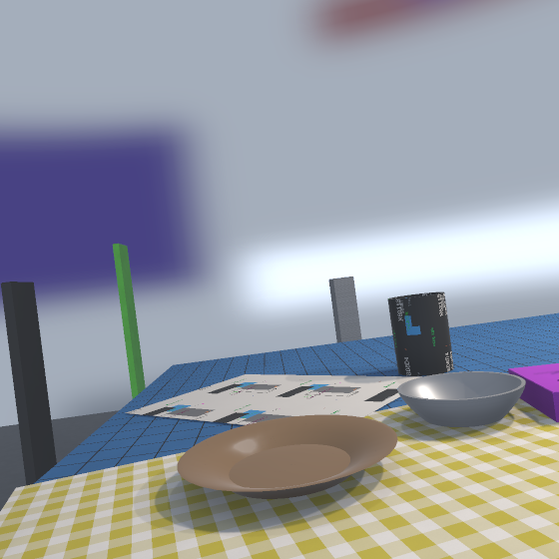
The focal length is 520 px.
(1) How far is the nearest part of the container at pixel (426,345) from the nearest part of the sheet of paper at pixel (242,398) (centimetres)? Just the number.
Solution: 0.9
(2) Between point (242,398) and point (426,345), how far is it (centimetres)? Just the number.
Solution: 22.6
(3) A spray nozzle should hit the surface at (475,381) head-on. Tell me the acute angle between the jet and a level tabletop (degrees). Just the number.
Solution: 31
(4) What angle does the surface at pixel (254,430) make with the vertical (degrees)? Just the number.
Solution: 69
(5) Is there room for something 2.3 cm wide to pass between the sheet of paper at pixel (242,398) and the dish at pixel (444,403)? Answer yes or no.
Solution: Yes.
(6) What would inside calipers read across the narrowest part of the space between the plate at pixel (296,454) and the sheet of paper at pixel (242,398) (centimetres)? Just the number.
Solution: 1.7
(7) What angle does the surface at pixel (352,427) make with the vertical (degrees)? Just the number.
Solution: 69
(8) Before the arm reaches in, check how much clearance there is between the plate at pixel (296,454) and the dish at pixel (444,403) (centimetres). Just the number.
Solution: 3.9
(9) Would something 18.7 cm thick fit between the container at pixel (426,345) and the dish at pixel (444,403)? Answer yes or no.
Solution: No.
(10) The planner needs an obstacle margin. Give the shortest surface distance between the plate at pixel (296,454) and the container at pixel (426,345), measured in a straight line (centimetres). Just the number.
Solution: 22.5
